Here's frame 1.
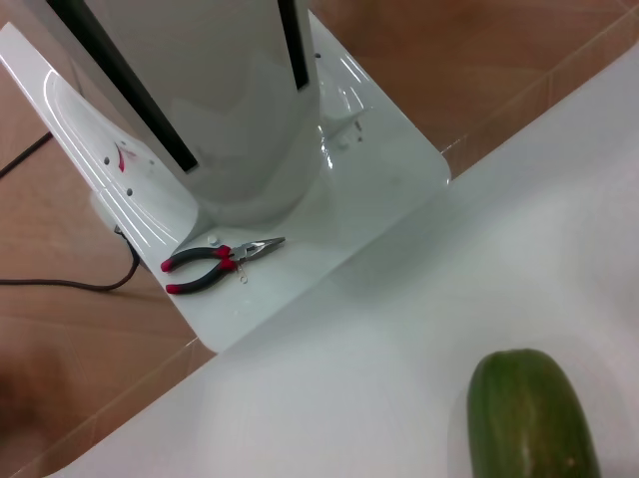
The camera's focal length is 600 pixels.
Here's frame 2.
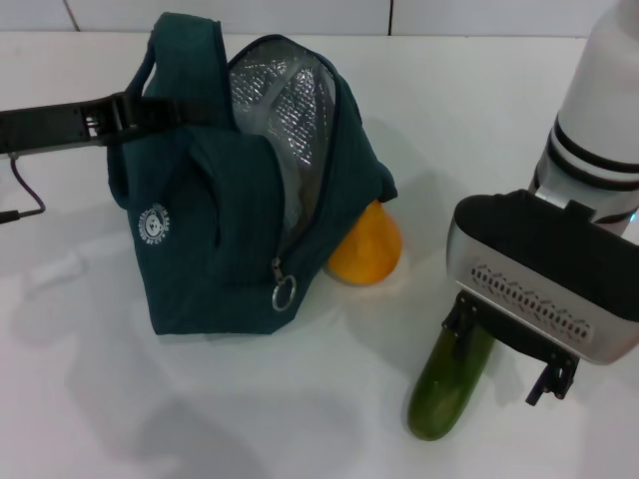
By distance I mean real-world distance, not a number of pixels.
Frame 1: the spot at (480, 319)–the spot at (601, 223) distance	6.8 cm
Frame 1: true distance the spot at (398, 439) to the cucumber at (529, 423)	6.1 cm
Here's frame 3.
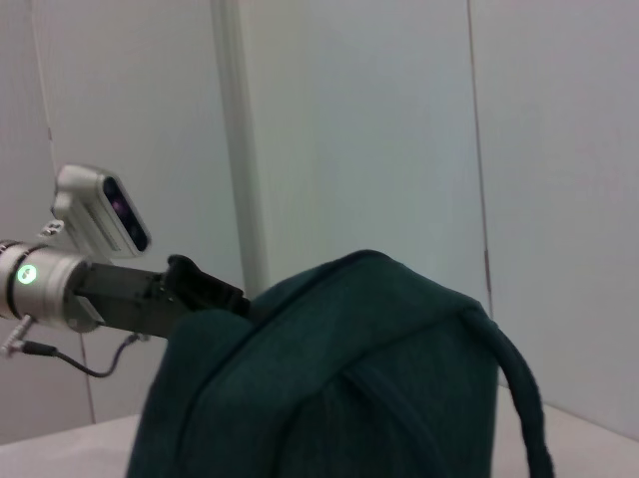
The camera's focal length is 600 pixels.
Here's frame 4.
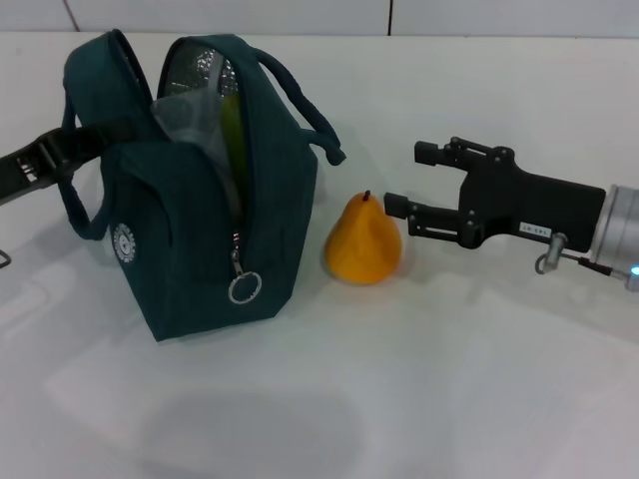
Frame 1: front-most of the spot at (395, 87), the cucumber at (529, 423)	the cucumber at (529, 423)
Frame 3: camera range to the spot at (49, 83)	115.9 cm
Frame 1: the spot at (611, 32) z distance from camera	99.8 cm
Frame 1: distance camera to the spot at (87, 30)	42.9 cm
